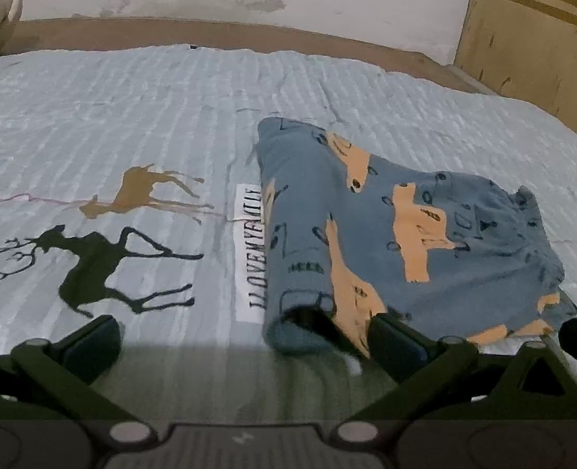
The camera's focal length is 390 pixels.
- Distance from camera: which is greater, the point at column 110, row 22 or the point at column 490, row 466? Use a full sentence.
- Depth comparison of the point at column 110, row 22 and the point at column 490, row 466: the farther is the point at column 110, row 22.
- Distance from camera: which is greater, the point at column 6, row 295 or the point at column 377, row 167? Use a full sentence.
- Depth comparison of the point at column 6, row 295 and the point at column 377, row 167: the farther is the point at column 377, row 167.
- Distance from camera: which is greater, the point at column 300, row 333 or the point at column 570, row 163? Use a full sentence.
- Depth comparison of the point at column 300, row 333 and the point at column 570, row 163: the farther is the point at column 570, row 163.
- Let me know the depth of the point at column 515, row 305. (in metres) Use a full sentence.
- The picture puts the point at column 515, row 305 at a depth of 0.185 m.
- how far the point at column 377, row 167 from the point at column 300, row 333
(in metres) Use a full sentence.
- The vector from the point at column 377, row 167 to the point at column 300, row 333 has a length of 0.162 m.
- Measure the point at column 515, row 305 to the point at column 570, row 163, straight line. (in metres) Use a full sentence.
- The distance separating the point at column 515, row 305 and the point at column 570, row 163 is roughly 0.505 m.
